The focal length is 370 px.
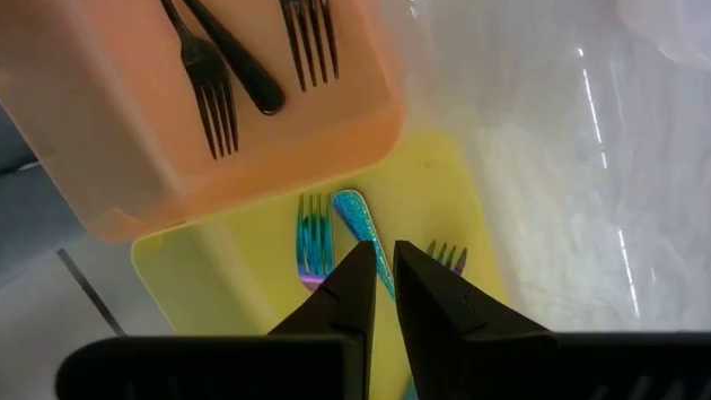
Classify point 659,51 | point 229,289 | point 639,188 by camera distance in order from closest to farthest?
point 659,51 < point 639,188 < point 229,289

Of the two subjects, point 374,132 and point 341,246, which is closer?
point 374,132

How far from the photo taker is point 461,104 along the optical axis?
0.188 meters

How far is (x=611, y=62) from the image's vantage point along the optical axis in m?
0.165

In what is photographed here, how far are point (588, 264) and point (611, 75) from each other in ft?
0.339

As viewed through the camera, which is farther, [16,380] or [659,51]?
[16,380]

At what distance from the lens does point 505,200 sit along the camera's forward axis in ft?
0.669

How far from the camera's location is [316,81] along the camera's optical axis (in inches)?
7.97

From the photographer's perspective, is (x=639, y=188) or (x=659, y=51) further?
(x=639, y=188)

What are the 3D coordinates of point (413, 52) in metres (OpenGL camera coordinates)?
(0.029, 0.073, -0.184)

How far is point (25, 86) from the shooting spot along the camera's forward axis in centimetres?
19.5

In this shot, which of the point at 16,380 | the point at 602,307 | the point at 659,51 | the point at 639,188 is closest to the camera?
the point at 659,51

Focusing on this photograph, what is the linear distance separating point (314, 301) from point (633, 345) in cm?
4.8

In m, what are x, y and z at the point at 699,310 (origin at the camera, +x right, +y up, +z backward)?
(0.192, -0.062, -0.204)

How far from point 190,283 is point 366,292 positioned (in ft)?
0.650

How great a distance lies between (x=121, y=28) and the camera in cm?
22.0

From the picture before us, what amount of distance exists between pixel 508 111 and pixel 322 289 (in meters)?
0.151

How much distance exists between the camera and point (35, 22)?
21.3 centimetres

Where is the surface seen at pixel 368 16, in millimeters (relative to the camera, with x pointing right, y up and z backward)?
(6, 91, -182)

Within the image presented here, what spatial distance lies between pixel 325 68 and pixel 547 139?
12.1 cm

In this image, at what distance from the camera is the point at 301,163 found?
0.737 ft

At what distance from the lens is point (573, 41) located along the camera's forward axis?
16.5 centimetres

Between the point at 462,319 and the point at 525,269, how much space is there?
0.176 m
